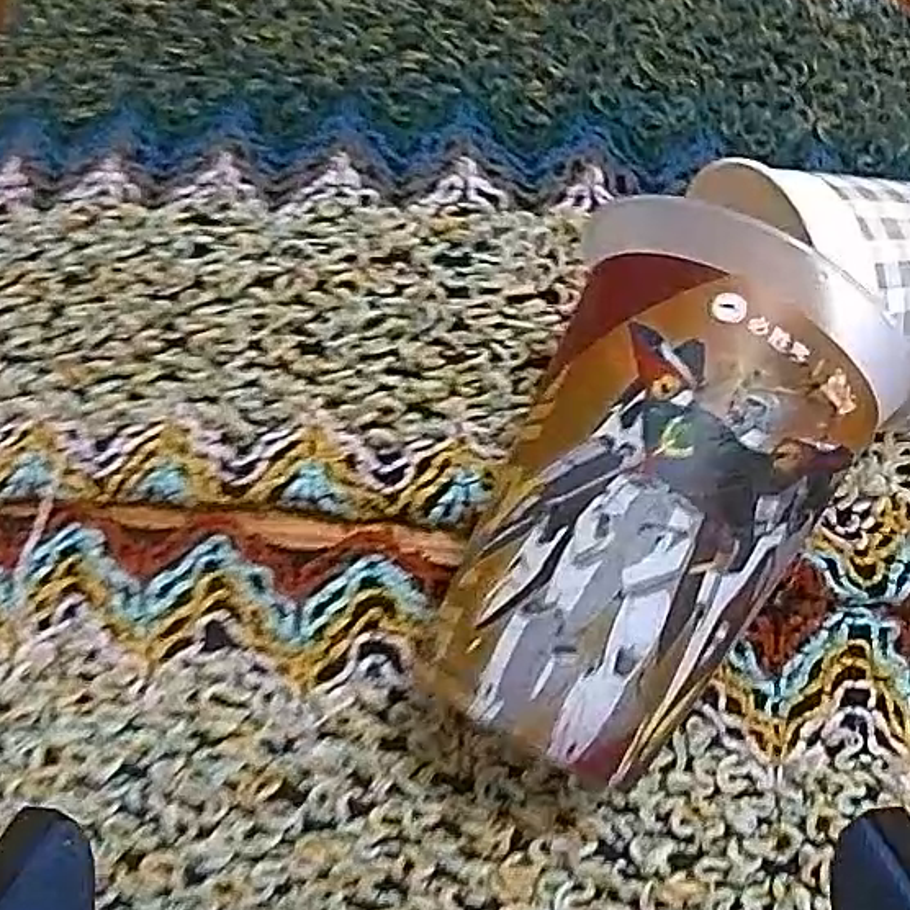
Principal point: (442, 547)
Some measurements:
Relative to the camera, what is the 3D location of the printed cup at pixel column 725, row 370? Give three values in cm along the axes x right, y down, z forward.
(5.4, -3.5, 19.3)
